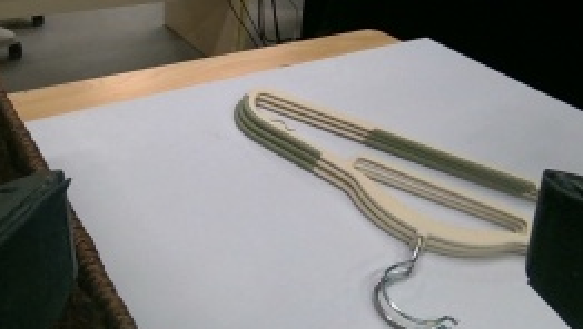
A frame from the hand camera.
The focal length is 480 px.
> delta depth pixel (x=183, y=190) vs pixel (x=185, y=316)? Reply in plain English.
The difference in camera distance, pixel (x=183, y=190) minus pixel (x=185, y=316), is 94 millimeters.
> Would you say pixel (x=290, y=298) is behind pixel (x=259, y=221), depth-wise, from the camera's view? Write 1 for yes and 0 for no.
0
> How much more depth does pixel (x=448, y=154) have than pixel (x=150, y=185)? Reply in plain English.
Behind pixel (x=150, y=185), at a greater camera distance, sits pixel (x=448, y=154), by 85 millimeters.
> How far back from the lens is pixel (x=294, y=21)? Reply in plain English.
The depth of pixel (x=294, y=21) is 2161 millimeters.
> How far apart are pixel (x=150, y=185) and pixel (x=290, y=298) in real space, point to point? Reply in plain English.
Between pixel (x=150, y=185) and pixel (x=290, y=298), the distance is 147 millimeters.
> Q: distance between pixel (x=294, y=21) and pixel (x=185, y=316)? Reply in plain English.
The vector from pixel (x=294, y=21) to pixel (x=185, y=316) has a length of 2013 millimeters.
